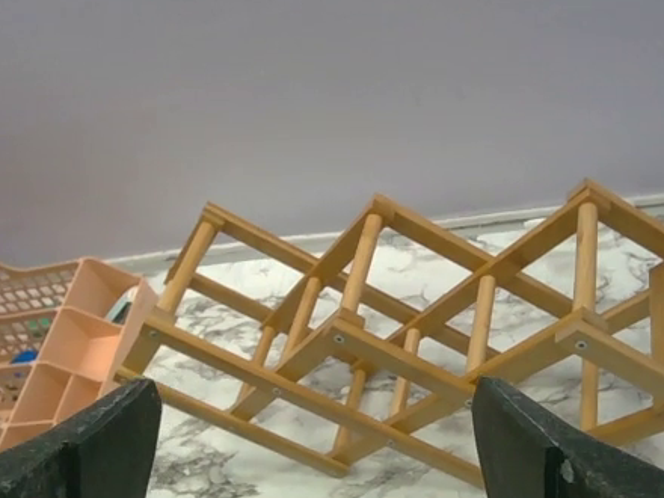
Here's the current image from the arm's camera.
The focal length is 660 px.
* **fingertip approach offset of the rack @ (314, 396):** 196mm
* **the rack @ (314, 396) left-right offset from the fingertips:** Left 15mm
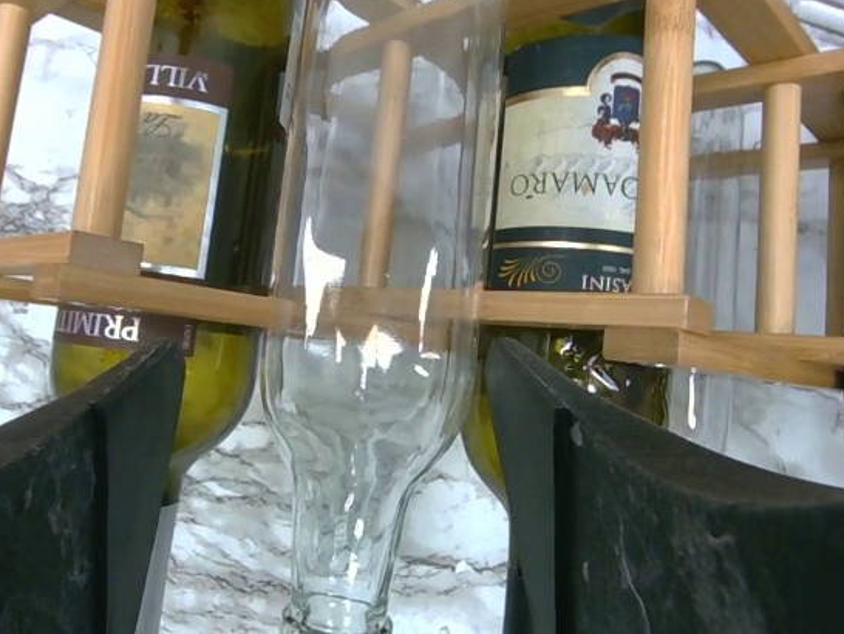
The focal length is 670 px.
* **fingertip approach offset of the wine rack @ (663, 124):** 62mm
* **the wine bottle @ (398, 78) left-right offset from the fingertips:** Right 16mm
